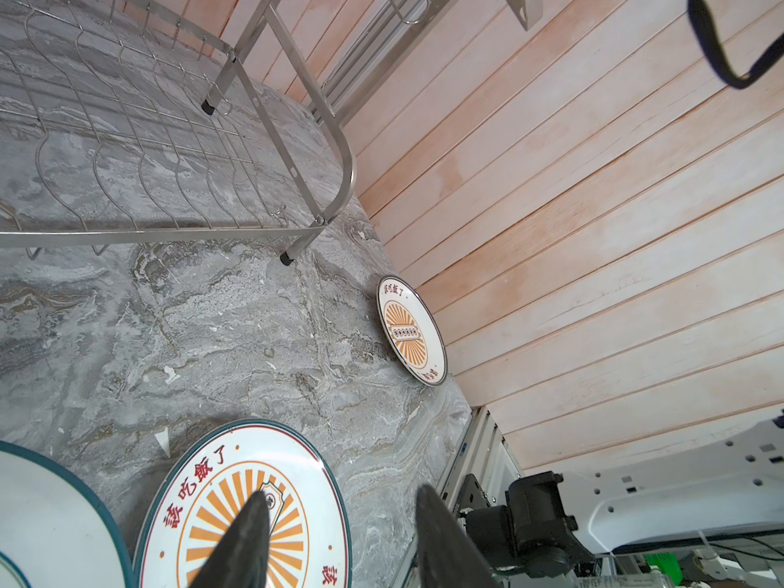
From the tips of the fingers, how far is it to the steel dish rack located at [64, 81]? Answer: 16.7 inches.
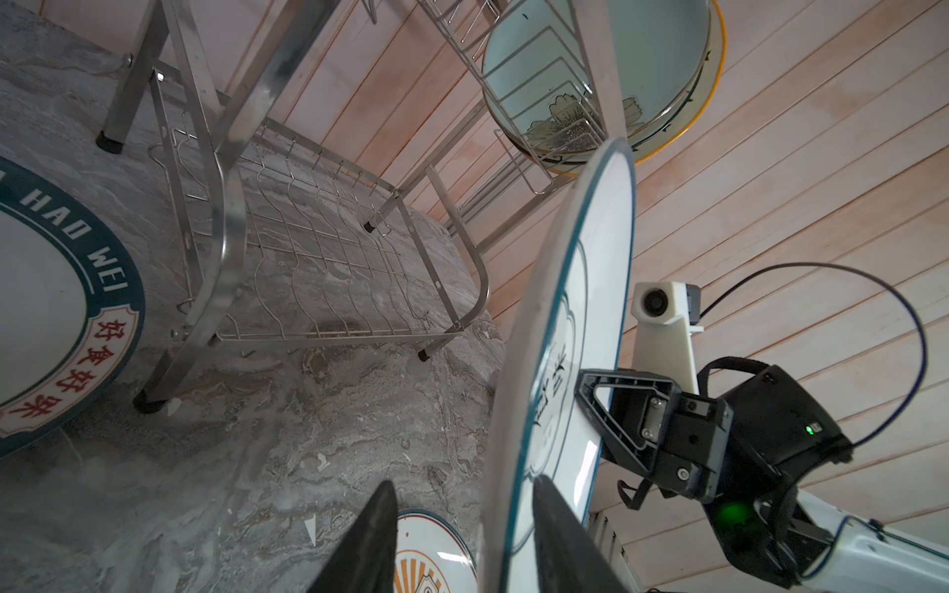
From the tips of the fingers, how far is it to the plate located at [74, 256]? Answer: 11.9 inches.
